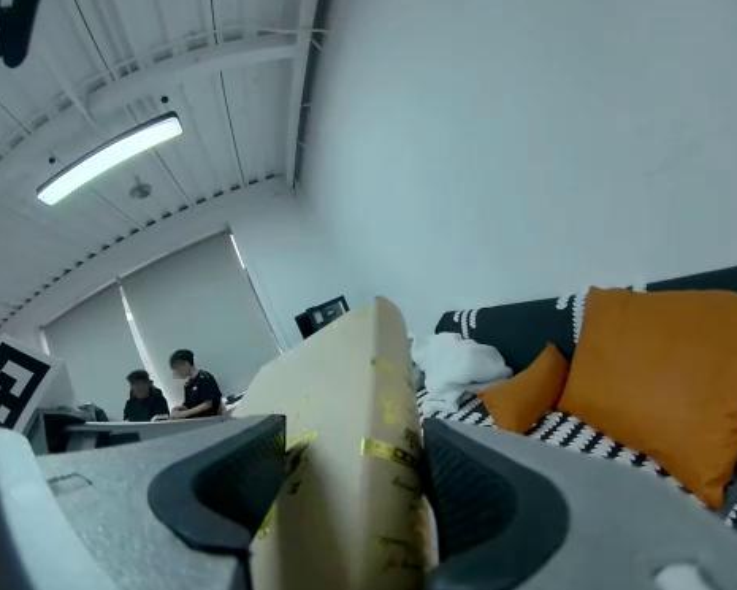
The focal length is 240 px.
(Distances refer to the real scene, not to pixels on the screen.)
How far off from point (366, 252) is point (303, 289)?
1161 mm

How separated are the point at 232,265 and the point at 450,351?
9.293ft

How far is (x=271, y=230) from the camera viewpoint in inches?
112.05

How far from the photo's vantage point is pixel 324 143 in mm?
1894

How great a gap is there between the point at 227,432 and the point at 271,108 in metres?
2.613

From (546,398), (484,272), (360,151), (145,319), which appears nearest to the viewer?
(546,398)

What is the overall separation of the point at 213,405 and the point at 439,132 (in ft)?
9.114

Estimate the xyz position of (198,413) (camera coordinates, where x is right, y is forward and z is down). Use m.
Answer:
(-1.631, 1.853, 1.148)

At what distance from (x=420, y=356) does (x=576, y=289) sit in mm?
750

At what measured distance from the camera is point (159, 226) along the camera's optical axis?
234.1cm

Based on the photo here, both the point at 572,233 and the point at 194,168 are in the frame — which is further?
the point at 194,168

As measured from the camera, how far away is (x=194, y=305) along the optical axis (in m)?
2.558

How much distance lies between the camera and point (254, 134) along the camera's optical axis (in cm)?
198.2

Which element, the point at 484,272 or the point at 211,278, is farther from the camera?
the point at 211,278

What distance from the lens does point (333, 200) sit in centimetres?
223.7

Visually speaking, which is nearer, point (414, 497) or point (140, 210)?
point (414, 497)

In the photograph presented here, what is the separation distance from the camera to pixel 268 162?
8.341 ft

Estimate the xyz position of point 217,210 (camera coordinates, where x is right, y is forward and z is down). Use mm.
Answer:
(-1905, 2632, -1097)

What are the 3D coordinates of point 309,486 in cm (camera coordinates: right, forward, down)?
(-2.2, 7.7, 7.5)

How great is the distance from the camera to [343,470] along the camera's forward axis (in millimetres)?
76

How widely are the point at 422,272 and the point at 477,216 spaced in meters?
0.575

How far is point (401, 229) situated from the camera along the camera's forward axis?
149.5 centimetres

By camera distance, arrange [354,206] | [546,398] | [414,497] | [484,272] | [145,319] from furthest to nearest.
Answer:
[145,319], [354,206], [484,272], [546,398], [414,497]
